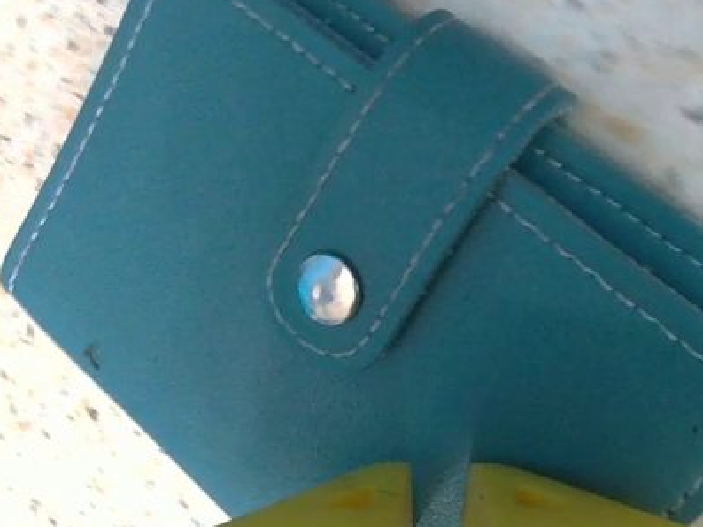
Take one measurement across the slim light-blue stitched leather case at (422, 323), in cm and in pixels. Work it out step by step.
Real span ≈ 9.2 cm
Edge pixels: (109, 52), (629, 503)
Span in pixels = √((629 − 109)² + (503 − 52)²) = 688 px
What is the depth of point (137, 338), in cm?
10.2
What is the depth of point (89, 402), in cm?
14.7
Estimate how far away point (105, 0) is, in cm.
12.9
